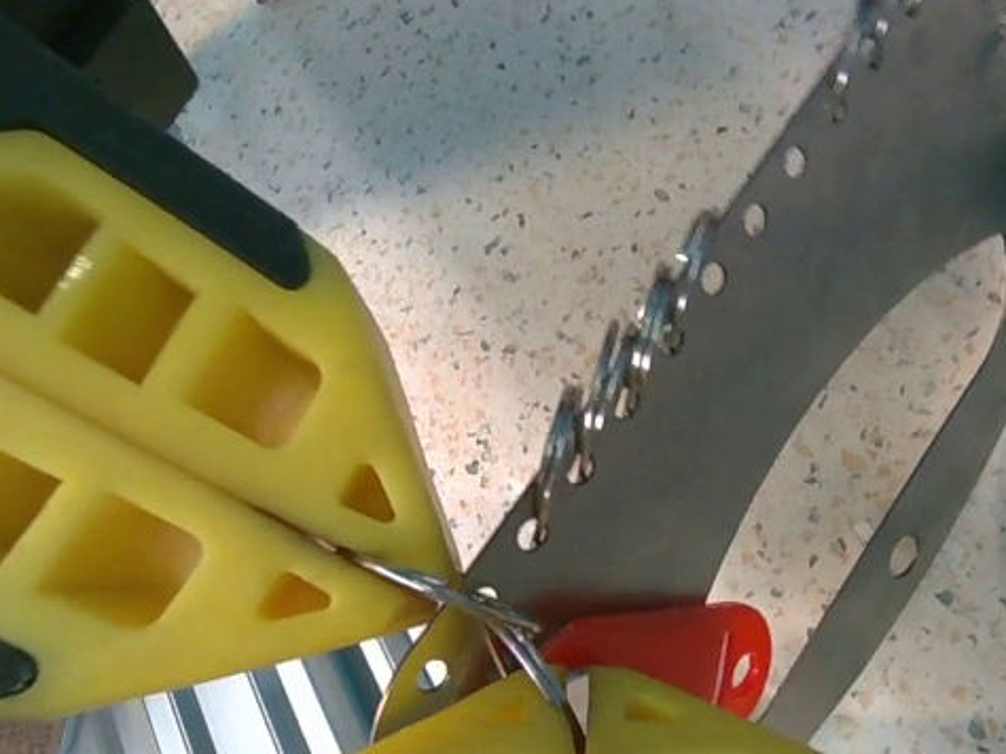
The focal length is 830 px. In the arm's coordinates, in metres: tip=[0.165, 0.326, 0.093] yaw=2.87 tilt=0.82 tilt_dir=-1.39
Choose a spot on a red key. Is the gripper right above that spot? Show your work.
Red key: at (708, 651)
Spot straight below the gripper: (761, 675)
Offset right in the image ~ 0.005 m (measured in the arm's xy plane; from this camera angle, the point appears left of the landing spot)
Offset up in the image ~ 0.005 m
Image right, in the arm's axes = (cos(yaw), sin(yaw)) = (cos(2.87), sin(2.87)) = (-0.963, 0.268)
Image up, in the arm's axes = (-sin(yaw), cos(yaw)) = (-0.268, -0.963)
Move = offset right * image right + offset up * image up = 0.005 * (-0.963, 0.268) + 0.005 * (-0.268, -0.963) = (-0.006, -0.003) m
Target = tip + move = (0.165, 0.326) + (-0.006, -0.003) = (0.159, 0.323) m
Length of the move = sqrt((-0.006)**2 + (-0.003)**2) = 0.007 m
Lined up (within 0.02 m)? 0.007 < 0.02, so yes
